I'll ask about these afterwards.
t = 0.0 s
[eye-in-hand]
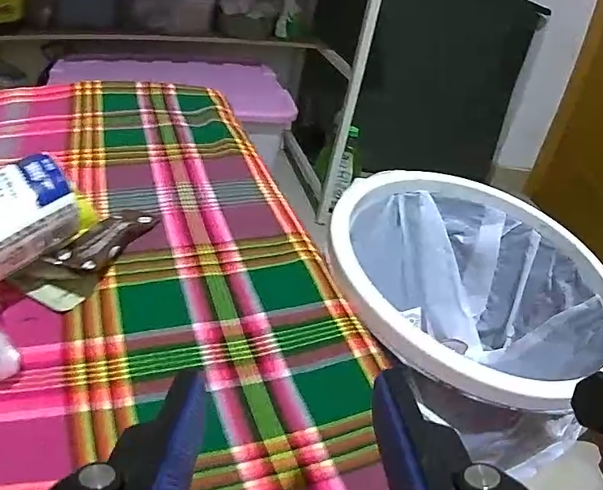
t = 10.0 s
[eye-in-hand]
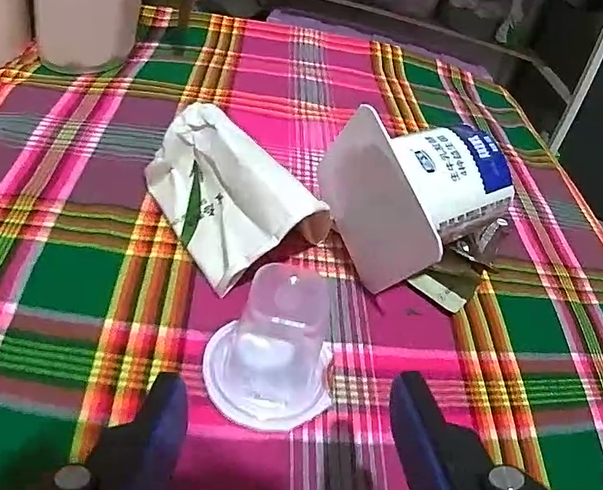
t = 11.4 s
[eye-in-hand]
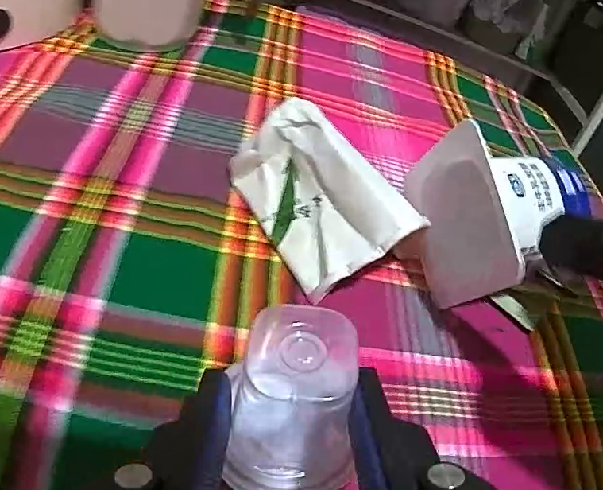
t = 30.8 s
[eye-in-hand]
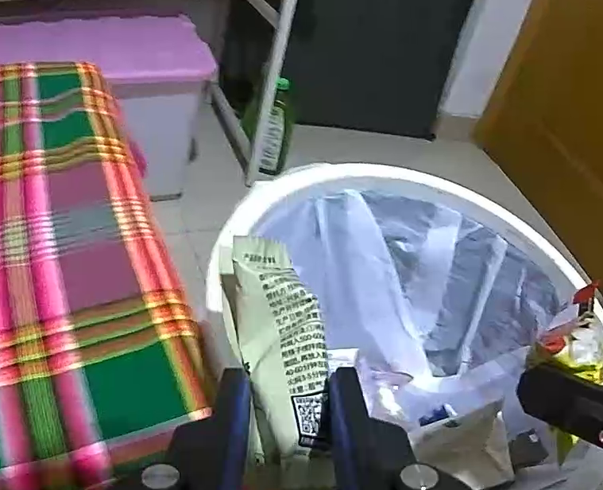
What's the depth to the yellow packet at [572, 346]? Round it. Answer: Approximately 6 inches.
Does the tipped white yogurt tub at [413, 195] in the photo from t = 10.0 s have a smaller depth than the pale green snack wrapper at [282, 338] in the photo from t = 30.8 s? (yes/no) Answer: No.
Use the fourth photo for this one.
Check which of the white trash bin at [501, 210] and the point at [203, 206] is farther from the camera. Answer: The point at [203, 206].
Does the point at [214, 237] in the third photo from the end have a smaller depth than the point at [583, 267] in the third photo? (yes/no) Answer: No.
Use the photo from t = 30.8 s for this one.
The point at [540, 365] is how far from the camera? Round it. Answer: Approximately 6 inches.
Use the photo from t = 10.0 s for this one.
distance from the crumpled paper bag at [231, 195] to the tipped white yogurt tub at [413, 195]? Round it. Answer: Approximately 3 inches.
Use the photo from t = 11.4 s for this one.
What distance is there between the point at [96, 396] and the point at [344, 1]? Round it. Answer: Approximately 45 inches.
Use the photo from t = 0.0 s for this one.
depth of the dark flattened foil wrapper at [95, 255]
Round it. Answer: Approximately 10 inches.
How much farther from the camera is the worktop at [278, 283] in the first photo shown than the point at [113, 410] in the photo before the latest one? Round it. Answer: 6 inches.
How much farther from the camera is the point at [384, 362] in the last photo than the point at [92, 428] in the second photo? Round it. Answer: 10 inches.
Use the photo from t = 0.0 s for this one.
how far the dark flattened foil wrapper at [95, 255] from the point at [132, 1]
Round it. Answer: Approximately 41 inches.
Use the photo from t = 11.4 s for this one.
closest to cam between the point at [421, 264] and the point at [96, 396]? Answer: The point at [96, 396].
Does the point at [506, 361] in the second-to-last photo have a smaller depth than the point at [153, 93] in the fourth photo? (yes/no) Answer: Yes.
